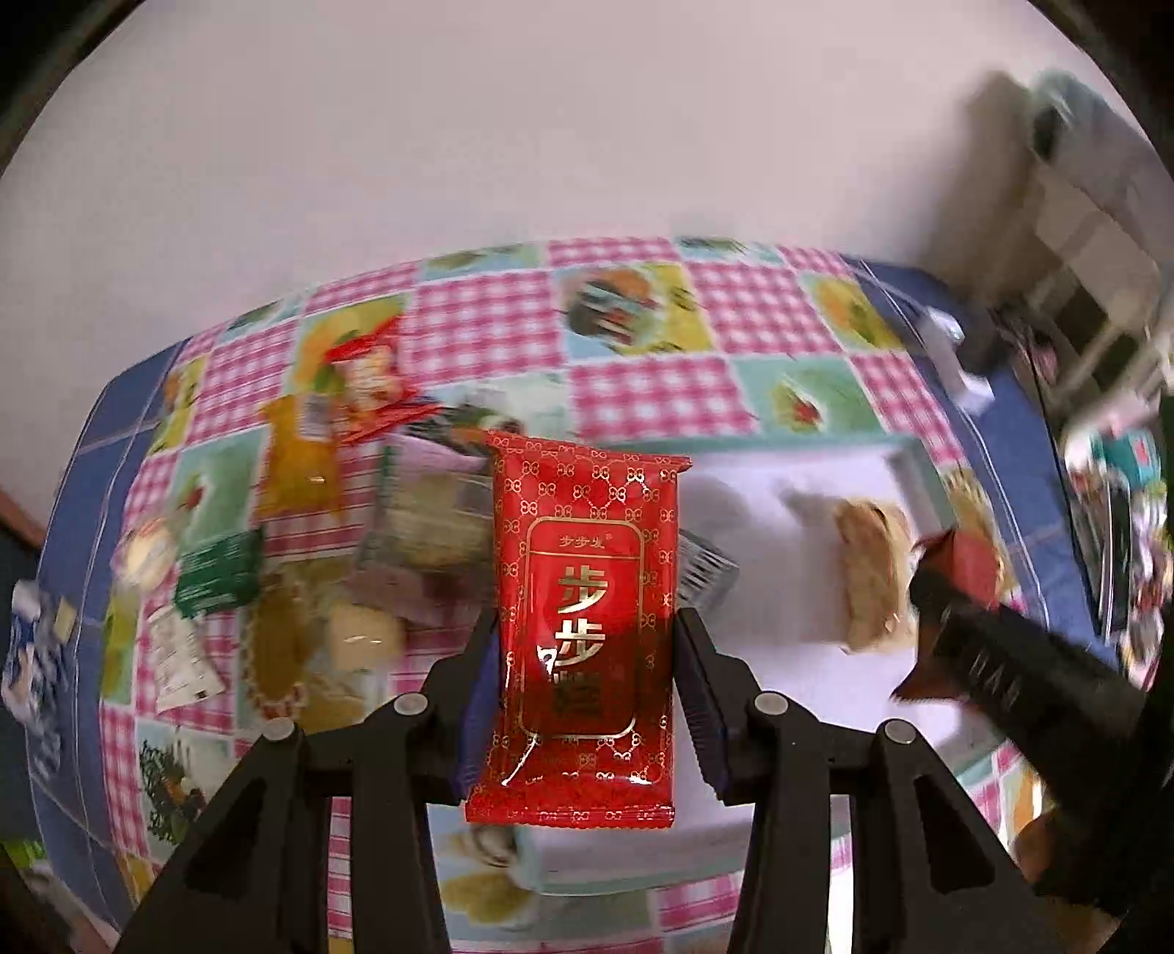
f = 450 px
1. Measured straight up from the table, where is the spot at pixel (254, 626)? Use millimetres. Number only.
0
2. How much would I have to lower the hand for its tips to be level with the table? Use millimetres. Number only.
113
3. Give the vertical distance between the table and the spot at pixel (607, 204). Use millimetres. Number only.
38
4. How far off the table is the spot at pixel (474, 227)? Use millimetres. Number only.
25
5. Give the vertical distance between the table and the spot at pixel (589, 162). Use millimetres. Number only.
83
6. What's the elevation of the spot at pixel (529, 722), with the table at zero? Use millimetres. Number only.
125
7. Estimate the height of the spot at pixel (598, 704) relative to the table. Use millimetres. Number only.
124
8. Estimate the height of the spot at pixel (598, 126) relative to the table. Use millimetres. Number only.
121
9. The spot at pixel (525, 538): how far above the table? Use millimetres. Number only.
135
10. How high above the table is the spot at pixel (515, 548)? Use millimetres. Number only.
135
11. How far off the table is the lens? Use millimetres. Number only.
246
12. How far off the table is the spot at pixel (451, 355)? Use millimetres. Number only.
0
